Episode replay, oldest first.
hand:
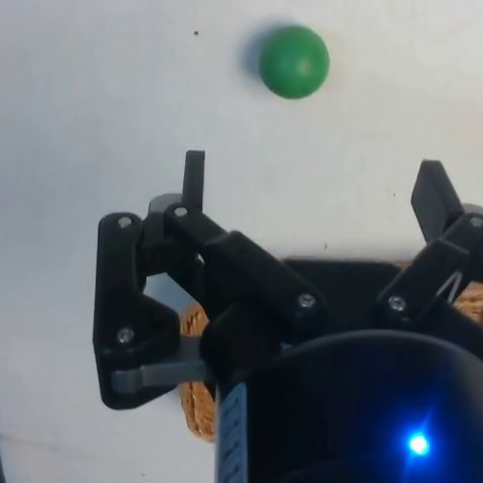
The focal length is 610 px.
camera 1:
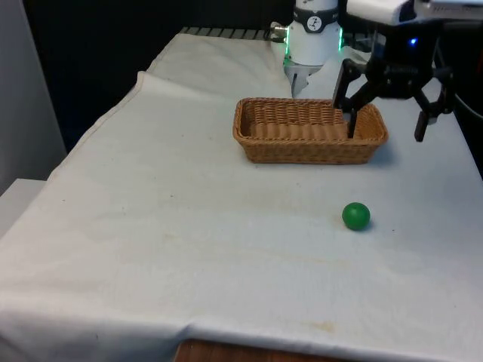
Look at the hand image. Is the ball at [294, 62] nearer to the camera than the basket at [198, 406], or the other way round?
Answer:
the ball
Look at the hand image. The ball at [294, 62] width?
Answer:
4.3 cm
